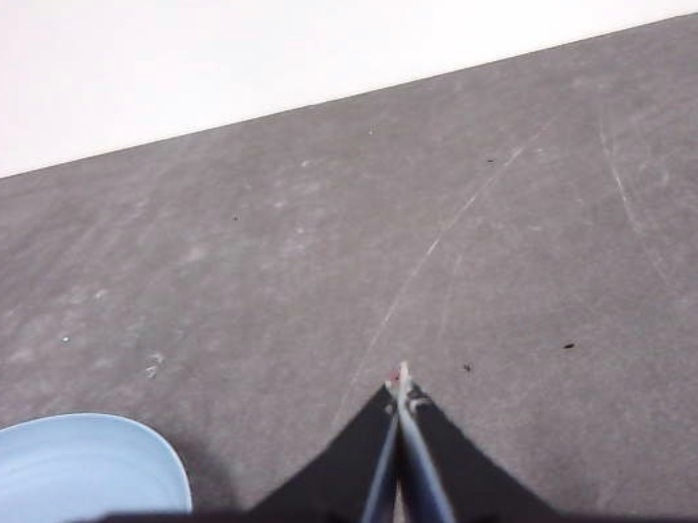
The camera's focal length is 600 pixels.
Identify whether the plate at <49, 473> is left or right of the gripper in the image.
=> Left
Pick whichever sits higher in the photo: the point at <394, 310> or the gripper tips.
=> The point at <394, 310>
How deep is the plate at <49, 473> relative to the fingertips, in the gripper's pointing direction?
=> 13 centimetres
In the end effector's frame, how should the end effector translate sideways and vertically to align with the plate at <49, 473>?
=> 18 centimetres to the left and 13 centimetres down
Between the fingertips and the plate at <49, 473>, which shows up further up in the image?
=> The fingertips
